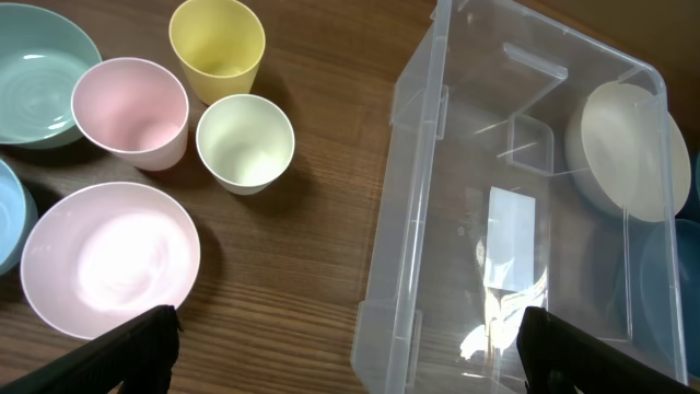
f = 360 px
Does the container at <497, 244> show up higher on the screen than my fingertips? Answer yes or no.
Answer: Yes.
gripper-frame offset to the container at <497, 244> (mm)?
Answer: Right: 176 mm, down: 168 mm, forward: 291 mm.
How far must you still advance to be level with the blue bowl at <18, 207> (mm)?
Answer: 161 mm.
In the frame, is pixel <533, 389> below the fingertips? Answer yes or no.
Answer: Yes.
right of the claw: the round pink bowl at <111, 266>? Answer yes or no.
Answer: No.
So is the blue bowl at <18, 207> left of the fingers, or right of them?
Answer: Left.
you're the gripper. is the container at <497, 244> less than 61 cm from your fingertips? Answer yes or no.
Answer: Yes.
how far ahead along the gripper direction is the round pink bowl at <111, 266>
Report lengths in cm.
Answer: 17.5 cm.
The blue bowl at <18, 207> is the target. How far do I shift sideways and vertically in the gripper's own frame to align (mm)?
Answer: Left: 248 mm, down: 50 mm.
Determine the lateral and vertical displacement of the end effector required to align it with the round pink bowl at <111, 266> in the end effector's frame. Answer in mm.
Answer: Left: 207 mm, down: 114 mm.
